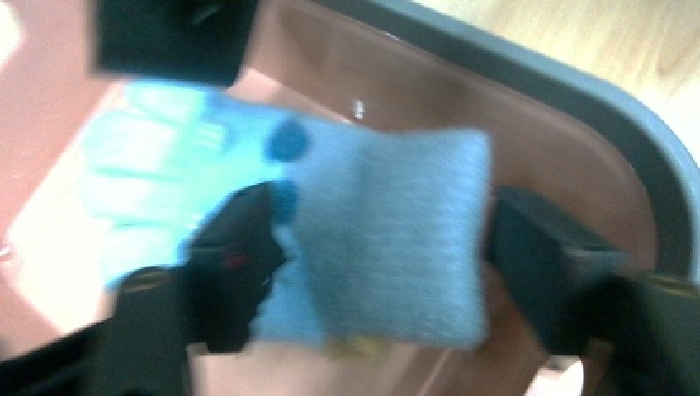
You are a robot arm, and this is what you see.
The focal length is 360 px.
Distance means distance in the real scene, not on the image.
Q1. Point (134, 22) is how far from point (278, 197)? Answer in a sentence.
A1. The straight-line distance between point (278, 197) and point (134, 22) is 0.056 meters.

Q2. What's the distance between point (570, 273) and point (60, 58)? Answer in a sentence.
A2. From point (570, 273) to point (60, 58) it is 0.243 meters.

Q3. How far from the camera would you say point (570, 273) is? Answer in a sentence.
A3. The z-distance from the camera to point (570, 273) is 0.069 meters.

